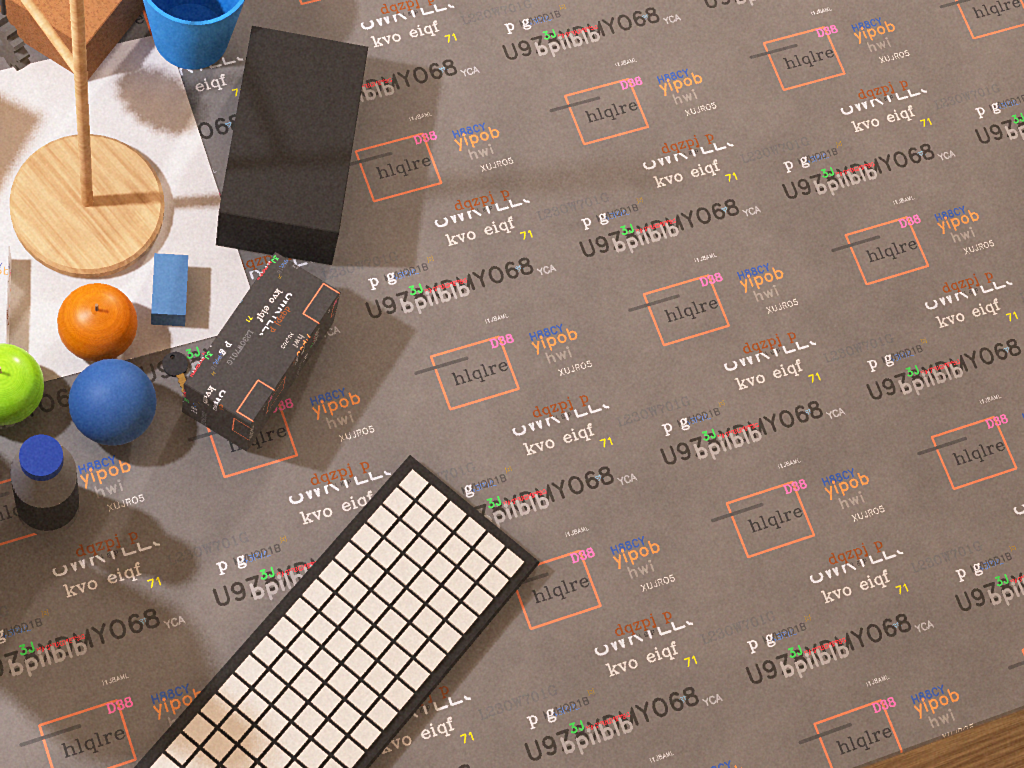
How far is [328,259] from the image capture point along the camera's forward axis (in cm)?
173.1

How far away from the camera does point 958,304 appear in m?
1.822

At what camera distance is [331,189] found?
5.542 ft

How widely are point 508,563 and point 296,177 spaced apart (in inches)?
13.32

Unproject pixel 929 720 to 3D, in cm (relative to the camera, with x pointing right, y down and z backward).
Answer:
(32.4, 26.1, -170.1)

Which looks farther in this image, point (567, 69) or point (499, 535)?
point (567, 69)

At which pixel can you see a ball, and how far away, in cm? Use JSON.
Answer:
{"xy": [112, 402], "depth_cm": 161.2}

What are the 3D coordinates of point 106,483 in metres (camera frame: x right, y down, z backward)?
(-0.307, 0.075, -1.657)

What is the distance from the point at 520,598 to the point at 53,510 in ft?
1.180

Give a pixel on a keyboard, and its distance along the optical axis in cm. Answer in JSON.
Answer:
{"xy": [355, 637], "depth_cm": 163.2}

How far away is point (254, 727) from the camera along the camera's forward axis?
1.602 meters

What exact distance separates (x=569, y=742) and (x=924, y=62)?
675 millimetres

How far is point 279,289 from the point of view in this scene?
1656 millimetres

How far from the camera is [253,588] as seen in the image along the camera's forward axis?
5.411 ft

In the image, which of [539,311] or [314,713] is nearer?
[314,713]

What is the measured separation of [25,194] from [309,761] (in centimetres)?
49.3

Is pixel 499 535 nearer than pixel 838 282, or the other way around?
pixel 499 535

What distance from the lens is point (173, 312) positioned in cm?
168.2

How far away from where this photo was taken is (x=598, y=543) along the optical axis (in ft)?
5.592
